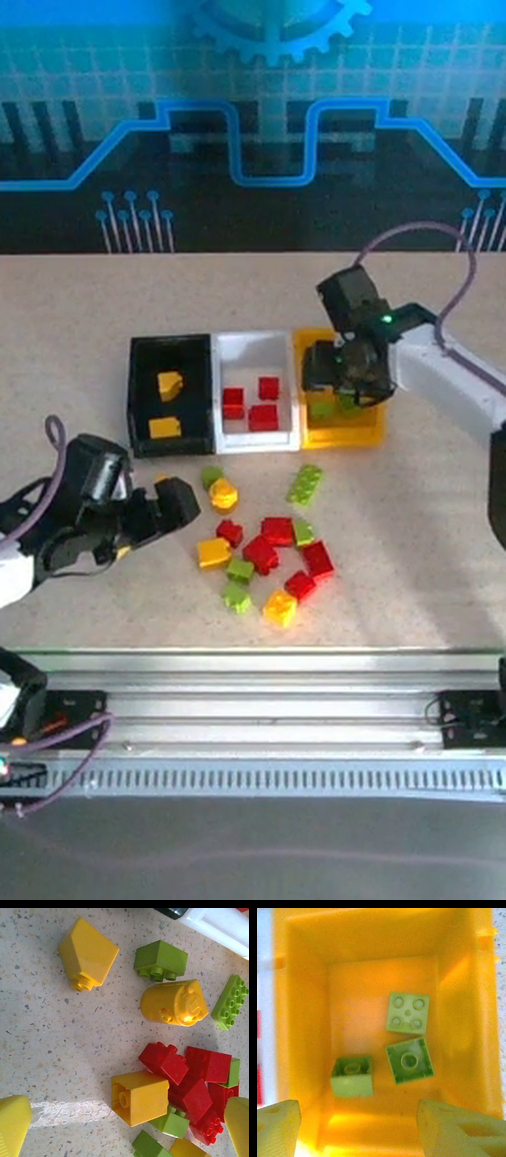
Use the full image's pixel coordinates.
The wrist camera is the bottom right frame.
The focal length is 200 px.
[request] For the TCP to reach the yellow bin at (302, 985), what translation is needed in the TCP frame?
[reply] left: 3.8cm / up: 4.1cm / forward: 7.1cm
